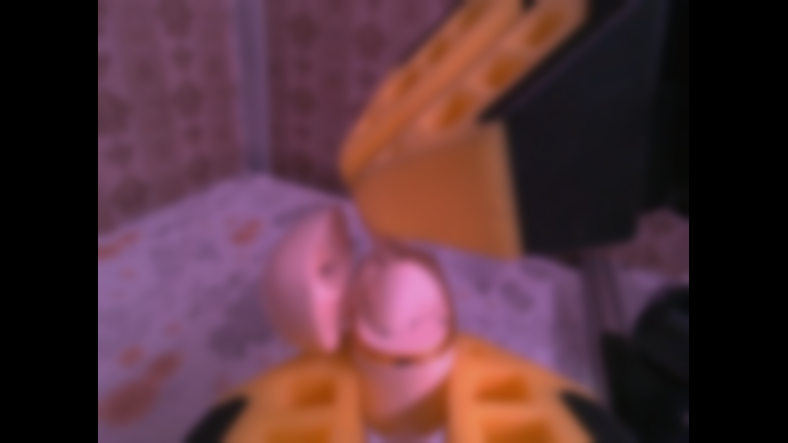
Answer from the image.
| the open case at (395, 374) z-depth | 6.5 cm |
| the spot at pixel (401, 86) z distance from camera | 10.2 cm |
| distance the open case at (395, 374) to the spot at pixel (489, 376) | 1.9 cm |
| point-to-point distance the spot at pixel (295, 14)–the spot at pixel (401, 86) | 70.4 cm |
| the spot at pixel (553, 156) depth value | 6.6 cm |
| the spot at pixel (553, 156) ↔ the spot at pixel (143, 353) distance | 45.4 cm |
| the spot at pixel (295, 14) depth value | 67.7 cm |
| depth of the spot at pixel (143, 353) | 37.6 cm |
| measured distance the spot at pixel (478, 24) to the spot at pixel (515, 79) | 3.2 cm |
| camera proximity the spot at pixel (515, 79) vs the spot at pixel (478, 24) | the spot at pixel (515, 79) |
